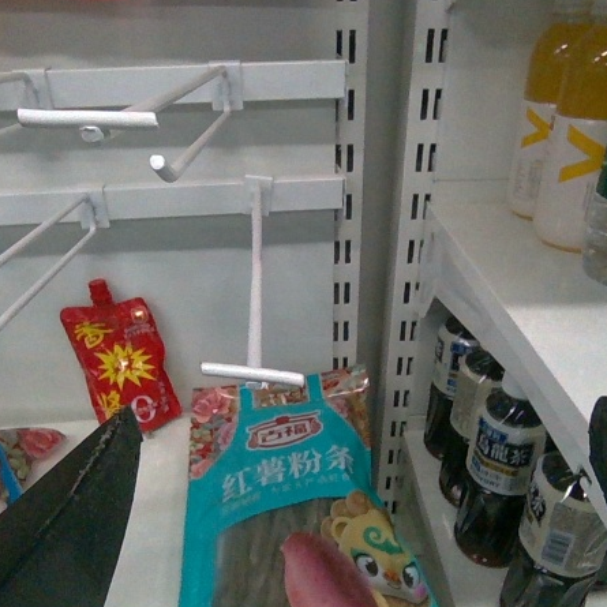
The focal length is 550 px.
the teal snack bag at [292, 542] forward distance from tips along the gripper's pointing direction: 0.197 metres
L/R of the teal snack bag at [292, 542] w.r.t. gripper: left
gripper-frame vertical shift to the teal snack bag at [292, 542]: down: 0.298 metres
